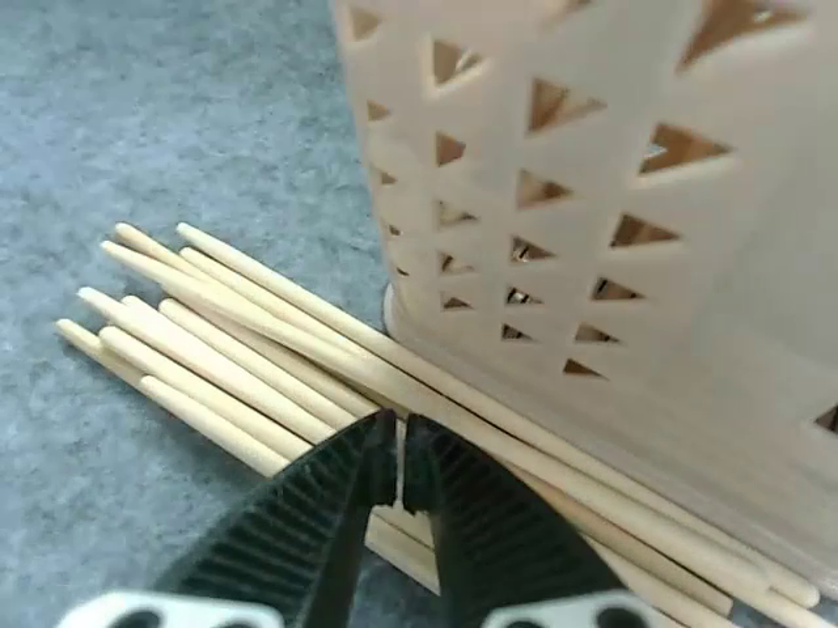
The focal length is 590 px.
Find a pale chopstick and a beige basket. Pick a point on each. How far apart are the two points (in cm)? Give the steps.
Pale chopstick: at (697, 552), depth ≈ 13.2 cm
Beige basket: at (623, 284), depth ≈ 9.3 cm
Difference across the image ≈ 6.4 cm
Depth difference = 13.2 - 9.3 = 3.9 cm
Distance = √(difference across the image² + depth difference²) = √(6.4² + 3.9²) = 7.5 cm
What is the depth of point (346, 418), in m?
0.151
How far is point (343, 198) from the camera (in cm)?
19.3
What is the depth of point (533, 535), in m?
0.090
